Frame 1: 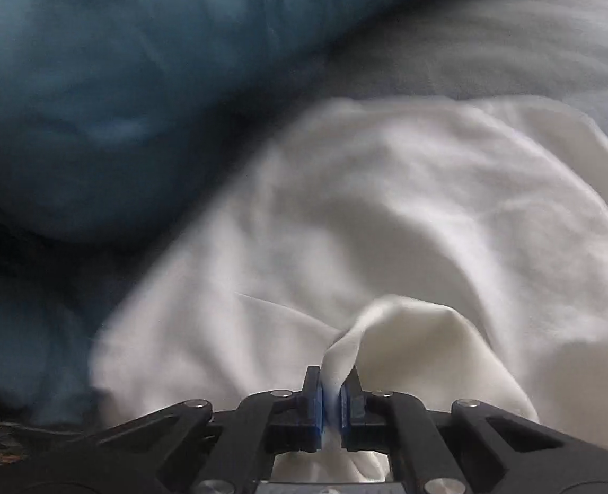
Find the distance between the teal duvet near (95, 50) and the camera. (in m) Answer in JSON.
{"answer_m": 0.209}
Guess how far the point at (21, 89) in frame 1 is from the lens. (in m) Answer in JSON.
{"answer_m": 0.197}
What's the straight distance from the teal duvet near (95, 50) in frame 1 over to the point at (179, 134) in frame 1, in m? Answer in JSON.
{"answer_m": 0.089}
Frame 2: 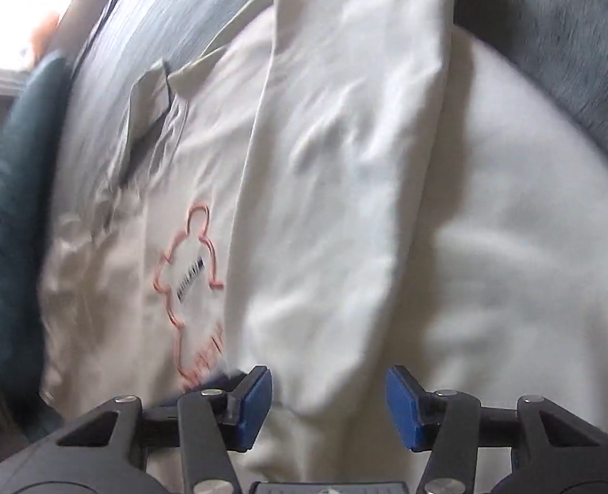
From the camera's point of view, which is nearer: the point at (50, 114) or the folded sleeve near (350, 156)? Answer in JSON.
{"answer": "folded sleeve near (350, 156)"}
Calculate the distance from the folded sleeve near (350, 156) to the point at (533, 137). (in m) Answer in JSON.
{"answer_m": 0.105}
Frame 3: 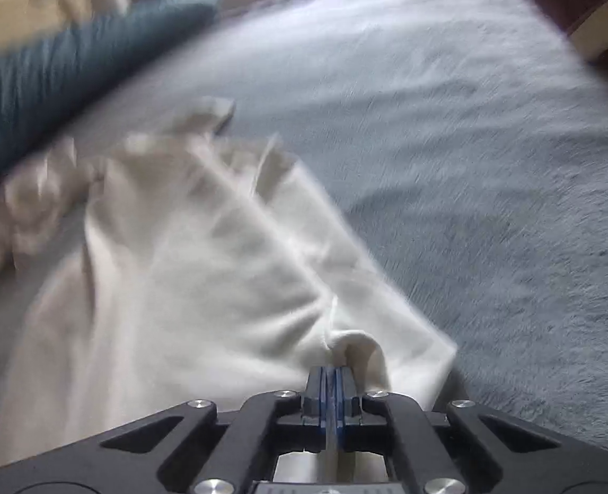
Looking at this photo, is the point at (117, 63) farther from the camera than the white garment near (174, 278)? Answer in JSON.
{"answer": true}
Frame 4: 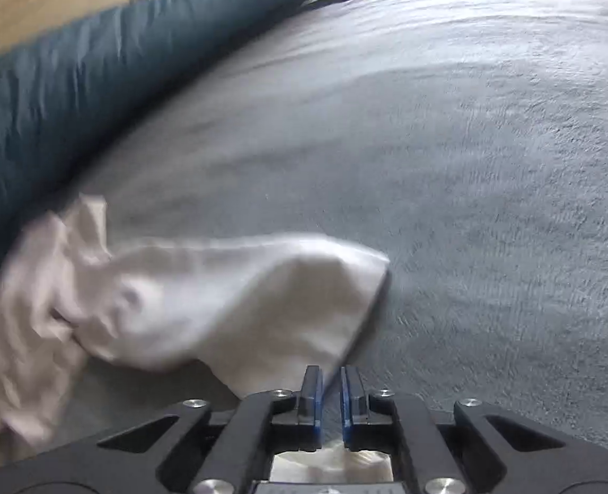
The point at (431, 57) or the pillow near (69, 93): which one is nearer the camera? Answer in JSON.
{"answer": "point at (431, 57)"}
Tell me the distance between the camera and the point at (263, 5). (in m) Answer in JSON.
{"answer_m": 0.797}
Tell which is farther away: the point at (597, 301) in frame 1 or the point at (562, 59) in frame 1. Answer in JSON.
{"answer": "point at (562, 59) in frame 1"}
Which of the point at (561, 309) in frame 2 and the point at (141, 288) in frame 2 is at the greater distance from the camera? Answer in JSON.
{"answer": "point at (141, 288) in frame 2"}
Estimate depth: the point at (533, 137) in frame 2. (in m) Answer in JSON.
{"answer_m": 0.159}
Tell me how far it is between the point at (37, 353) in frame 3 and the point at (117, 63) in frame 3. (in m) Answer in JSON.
{"answer_m": 0.931}
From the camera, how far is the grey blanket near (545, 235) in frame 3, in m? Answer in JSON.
{"answer_m": 0.192}
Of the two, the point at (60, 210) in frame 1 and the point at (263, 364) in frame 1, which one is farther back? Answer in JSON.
{"answer": "point at (60, 210) in frame 1"}
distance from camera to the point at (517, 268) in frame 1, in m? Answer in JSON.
{"answer_m": 0.174}
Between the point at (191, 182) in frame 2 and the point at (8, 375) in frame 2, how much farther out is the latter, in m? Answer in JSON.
{"answer_m": 0.252}
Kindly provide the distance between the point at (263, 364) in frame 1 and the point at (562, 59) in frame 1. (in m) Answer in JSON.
{"answer_m": 0.351}
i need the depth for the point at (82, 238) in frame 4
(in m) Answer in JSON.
{"answer_m": 0.382}
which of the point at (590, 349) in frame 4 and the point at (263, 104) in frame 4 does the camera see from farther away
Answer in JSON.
{"answer": "point at (263, 104) in frame 4"}
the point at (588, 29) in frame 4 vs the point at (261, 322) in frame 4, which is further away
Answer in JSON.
{"answer": "point at (588, 29) in frame 4"}
